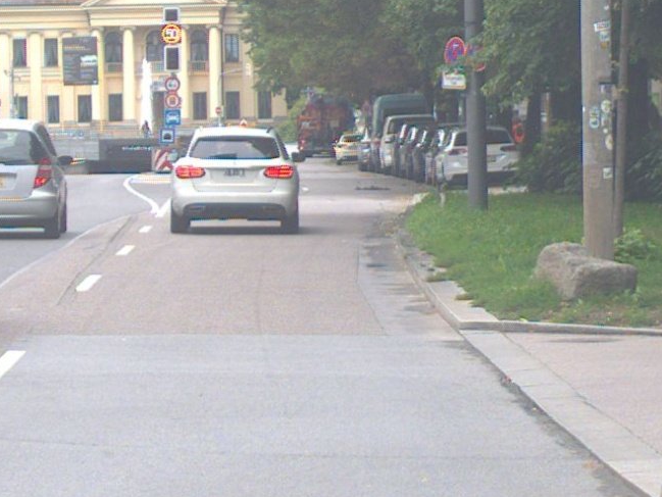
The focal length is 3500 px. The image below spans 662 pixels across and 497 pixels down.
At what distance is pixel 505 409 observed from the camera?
752 inches

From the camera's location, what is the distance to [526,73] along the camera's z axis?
40247mm

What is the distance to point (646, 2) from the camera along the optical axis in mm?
33921

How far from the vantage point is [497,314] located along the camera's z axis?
2678cm

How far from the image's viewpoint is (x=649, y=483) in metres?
15.0

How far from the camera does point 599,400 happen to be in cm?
1933

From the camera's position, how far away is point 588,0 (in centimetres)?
3548

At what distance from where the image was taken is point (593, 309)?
25.2m

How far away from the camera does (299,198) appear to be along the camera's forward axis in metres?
47.1
